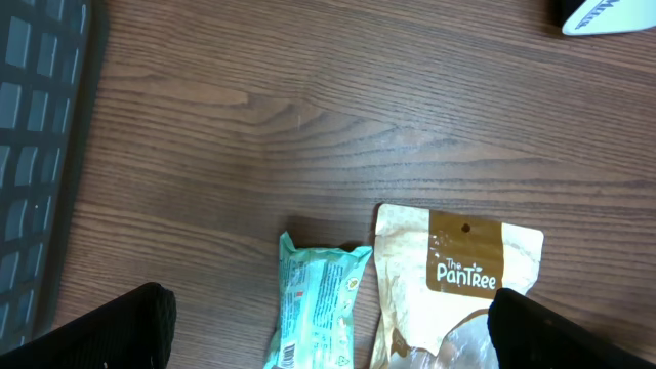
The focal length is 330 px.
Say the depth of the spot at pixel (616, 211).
30.1 centimeters, roughly.
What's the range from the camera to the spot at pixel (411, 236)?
It's roughly 27.8 centimeters from the lens.
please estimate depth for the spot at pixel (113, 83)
Depth: 28.3 centimeters.
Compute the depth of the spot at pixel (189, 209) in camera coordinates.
Estimated at 29.2 centimeters.
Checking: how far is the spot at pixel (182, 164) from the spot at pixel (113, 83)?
Around 9.1 centimeters.
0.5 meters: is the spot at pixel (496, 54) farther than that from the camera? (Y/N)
N
